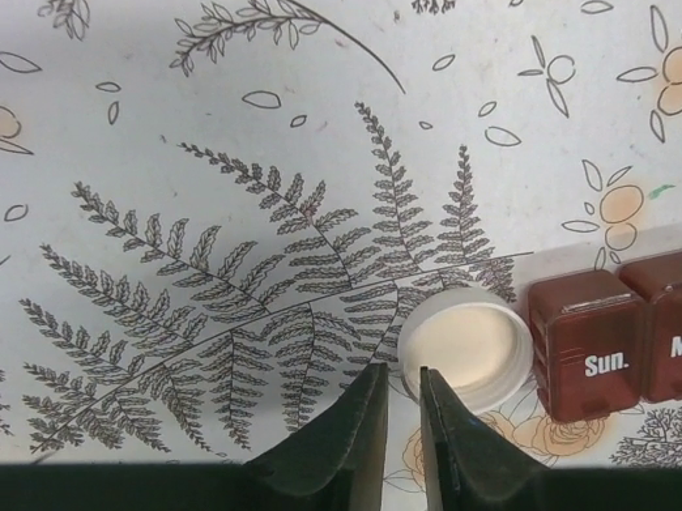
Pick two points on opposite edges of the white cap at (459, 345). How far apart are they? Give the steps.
True size ~ 4.0 cm
Edge pixels: (401, 330), (531, 365)
Apparent size = sqrt((531 - 401)**2 + (365 - 330)**2) = 135 px
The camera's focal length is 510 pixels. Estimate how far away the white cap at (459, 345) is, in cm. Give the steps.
Depth = focal length * true size / apparent size = 510 * 4.0 / 135 = 15.1 cm
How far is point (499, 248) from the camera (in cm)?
14.6
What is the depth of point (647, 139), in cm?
13.6
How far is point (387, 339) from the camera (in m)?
0.16
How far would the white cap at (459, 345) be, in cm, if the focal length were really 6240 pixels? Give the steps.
Depth = focal length * true size / apparent size = 6240 * 4.0 / 135 = 184.9 cm
